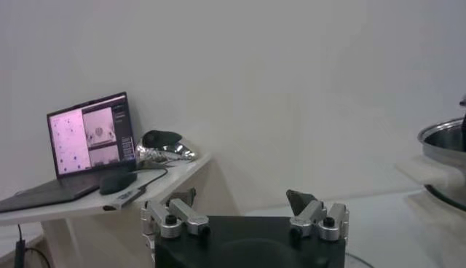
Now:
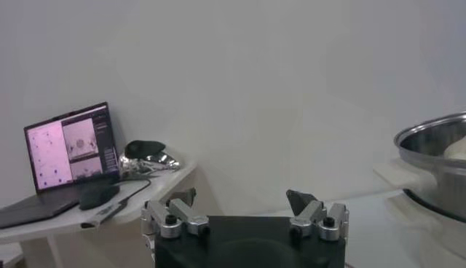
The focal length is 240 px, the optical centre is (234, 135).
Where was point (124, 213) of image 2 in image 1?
[143, 198]
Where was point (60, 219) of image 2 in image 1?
[82, 202]
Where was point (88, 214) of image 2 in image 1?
[108, 198]
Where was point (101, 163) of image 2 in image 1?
[119, 151]
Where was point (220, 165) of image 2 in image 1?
[235, 158]
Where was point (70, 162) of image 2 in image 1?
[89, 149]
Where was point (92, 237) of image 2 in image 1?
[107, 221]
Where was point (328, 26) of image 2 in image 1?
[350, 20]
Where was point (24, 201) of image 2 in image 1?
[46, 184]
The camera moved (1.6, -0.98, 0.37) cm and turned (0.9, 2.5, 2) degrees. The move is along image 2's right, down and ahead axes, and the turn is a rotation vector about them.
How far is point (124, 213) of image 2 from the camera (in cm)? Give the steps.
In image 1: (143, 198)
Lens distortion: small
With the camera's turn undone = (143, 198) rotated by (-0.9, -2.5, -2) degrees = (133, 207)
Shift in x = 133 - 124 = 9 px, too small to triangulate
Depth by eye: about 44.6 cm
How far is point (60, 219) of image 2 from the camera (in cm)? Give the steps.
In image 1: (82, 202)
Lens distortion: small
With the camera's turn undone = (82, 202) rotated by (-0.9, -2.5, -2) degrees = (69, 214)
Shift in x = 69 - 60 = 9 px, too small to triangulate
Depth by eye: about 50.8 cm
